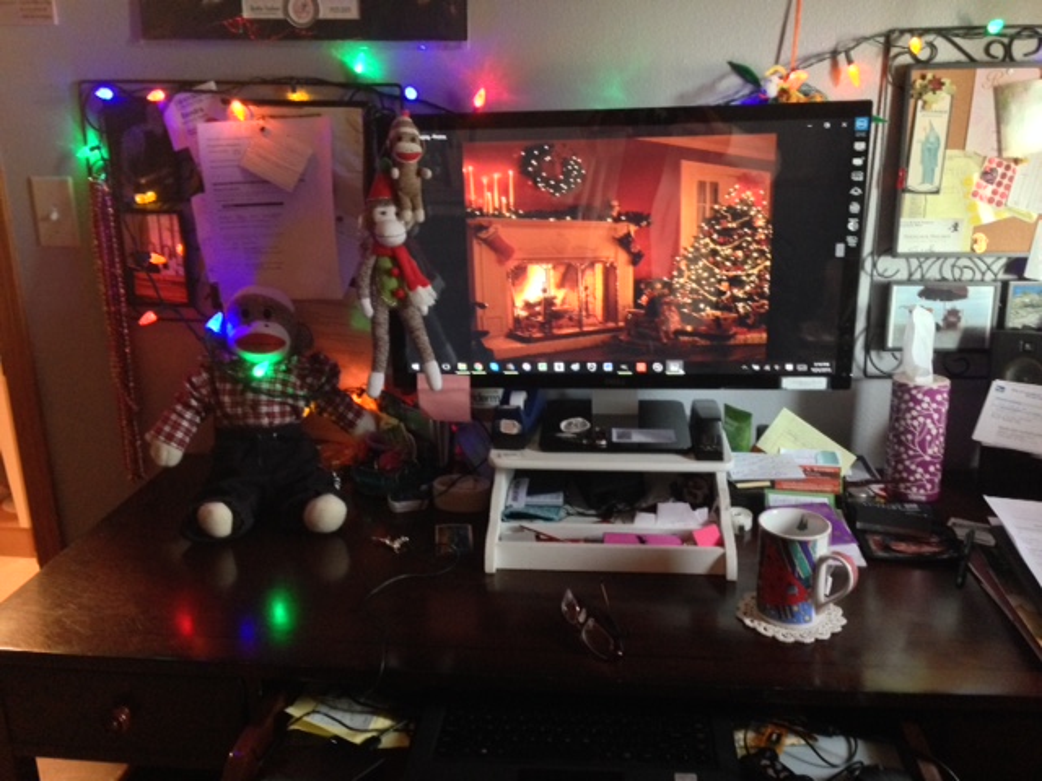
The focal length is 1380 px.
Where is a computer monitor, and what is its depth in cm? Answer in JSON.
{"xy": [645, 244], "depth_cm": 165.5}
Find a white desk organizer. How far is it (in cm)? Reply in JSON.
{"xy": [583, 526], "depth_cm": 162.3}
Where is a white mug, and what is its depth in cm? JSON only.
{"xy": [798, 567], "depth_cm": 146.7}
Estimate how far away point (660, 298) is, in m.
1.67
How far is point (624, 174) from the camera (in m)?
1.64
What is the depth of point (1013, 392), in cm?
172.6
